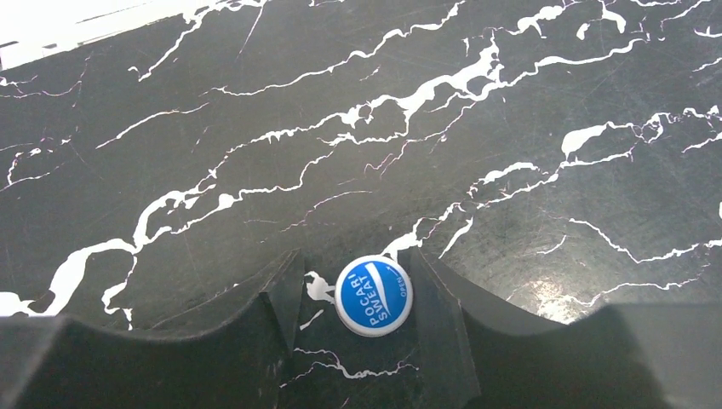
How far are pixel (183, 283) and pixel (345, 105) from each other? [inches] 4.2 inches or so.
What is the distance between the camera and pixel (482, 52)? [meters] About 0.189 meters.
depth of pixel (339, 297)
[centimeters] About 14.2 centimeters.
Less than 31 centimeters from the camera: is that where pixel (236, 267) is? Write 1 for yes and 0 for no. 1
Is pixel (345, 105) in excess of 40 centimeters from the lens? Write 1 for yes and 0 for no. 0
